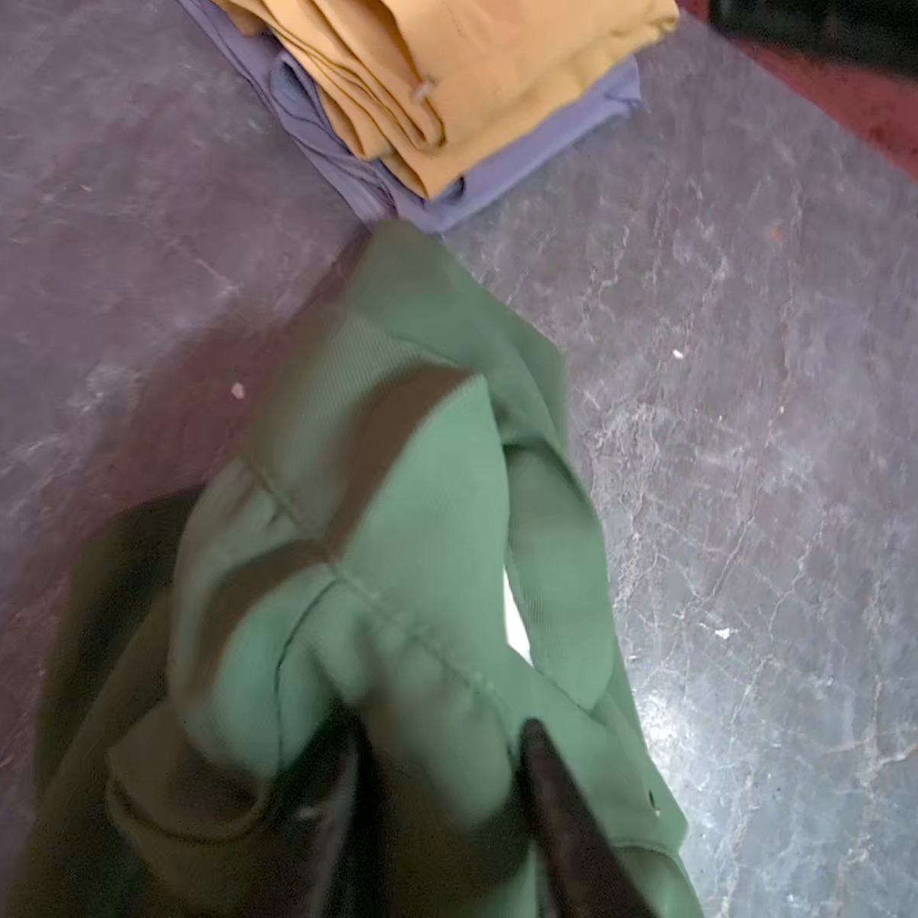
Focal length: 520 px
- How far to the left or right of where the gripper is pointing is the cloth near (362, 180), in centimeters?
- left by 4.3 cm
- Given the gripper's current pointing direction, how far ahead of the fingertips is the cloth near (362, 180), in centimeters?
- roughly 25.7 cm
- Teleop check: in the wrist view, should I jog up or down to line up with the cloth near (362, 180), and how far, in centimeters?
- up by 8.6 cm
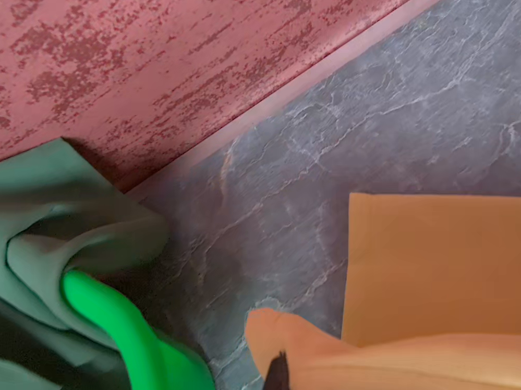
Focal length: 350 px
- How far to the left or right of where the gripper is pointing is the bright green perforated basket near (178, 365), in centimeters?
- left by 6.7 cm
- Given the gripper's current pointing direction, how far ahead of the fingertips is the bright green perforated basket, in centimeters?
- roughly 7.2 cm
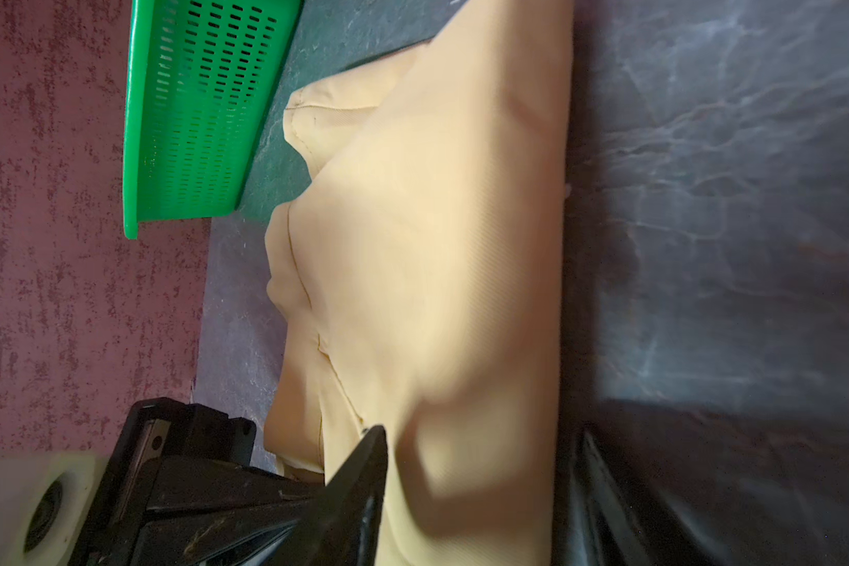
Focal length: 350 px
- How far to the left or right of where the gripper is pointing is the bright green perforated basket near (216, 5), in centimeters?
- left by 19.6 cm
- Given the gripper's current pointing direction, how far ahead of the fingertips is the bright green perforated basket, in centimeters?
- roughly 24.0 cm
